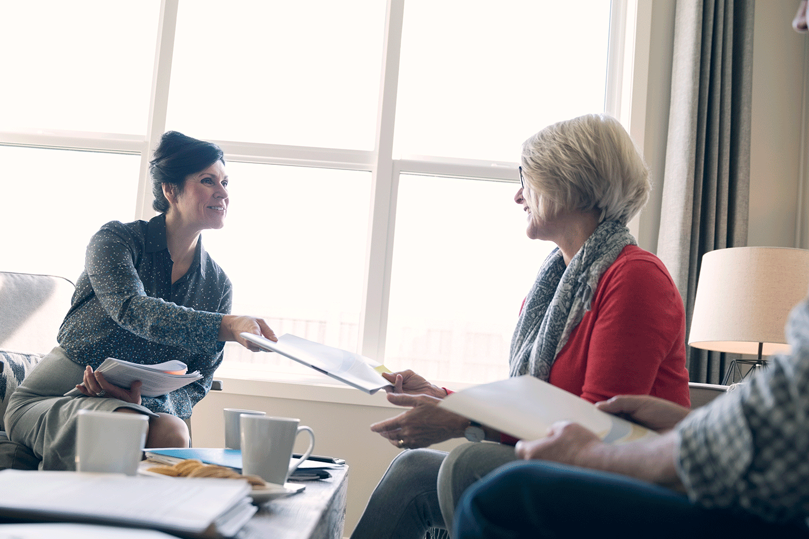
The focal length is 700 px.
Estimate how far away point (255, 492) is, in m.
0.938
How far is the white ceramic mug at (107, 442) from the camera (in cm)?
85.2
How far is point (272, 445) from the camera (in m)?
1.015
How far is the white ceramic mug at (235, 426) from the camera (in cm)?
136.2
